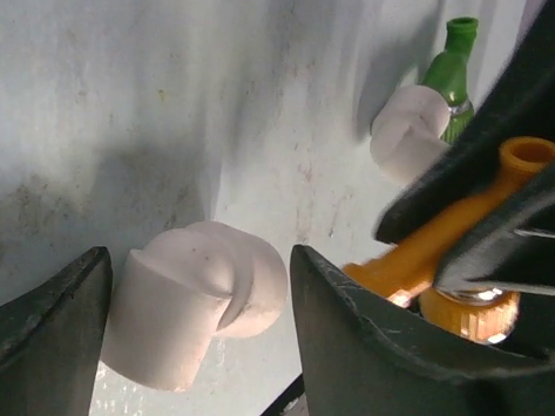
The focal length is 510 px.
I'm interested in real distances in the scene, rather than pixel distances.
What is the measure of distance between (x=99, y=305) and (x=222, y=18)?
0.102m

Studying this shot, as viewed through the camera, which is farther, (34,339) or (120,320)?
(120,320)

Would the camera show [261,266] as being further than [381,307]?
Yes

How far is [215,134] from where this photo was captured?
180 mm

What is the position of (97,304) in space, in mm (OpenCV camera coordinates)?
(-45, 24, 121)

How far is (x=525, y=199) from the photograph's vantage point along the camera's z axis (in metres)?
0.180

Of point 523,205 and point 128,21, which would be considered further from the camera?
point 523,205

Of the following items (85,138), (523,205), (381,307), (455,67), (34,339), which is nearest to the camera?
(34,339)

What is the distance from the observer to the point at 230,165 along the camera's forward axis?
194 mm

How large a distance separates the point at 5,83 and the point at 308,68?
145 mm

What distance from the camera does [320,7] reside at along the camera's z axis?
0.221 meters

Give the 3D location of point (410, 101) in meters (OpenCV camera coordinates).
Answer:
(0.075, -0.062, 0.303)

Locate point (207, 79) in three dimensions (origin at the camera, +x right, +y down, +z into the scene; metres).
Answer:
(-0.024, -0.043, 0.167)

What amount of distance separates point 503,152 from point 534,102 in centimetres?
2.4

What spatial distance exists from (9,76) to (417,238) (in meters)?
0.147

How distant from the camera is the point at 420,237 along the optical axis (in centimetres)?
19.4

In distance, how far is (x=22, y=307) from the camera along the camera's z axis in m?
0.090

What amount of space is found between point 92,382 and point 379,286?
10.6 cm

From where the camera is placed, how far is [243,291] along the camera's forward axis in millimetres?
147

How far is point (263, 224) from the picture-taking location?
0.757 feet

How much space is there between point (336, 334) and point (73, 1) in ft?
0.316

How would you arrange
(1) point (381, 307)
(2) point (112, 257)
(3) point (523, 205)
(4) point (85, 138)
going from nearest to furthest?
1. (1) point (381, 307)
2. (4) point (85, 138)
3. (2) point (112, 257)
4. (3) point (523, 205)

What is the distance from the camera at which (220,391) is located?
0.240m
